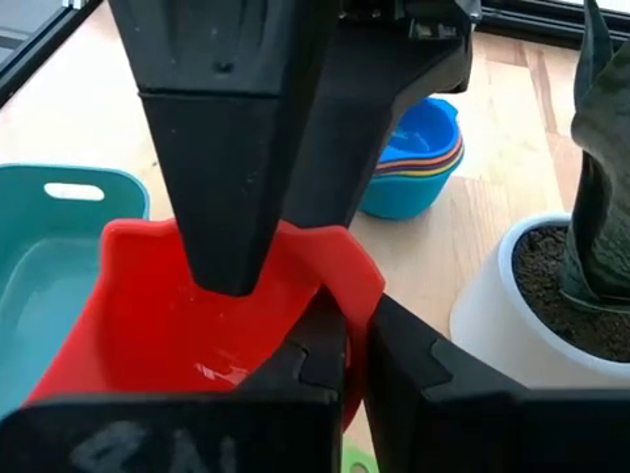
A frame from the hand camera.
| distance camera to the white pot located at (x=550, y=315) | 8.4 inches. |
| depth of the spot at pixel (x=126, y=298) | 4.6 inches. |
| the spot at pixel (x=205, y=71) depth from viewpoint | 2.8 inches. |
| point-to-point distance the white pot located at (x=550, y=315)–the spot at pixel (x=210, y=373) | 6.9 inches. |
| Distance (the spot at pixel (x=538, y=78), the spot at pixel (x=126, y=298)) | 20.3 inches. |
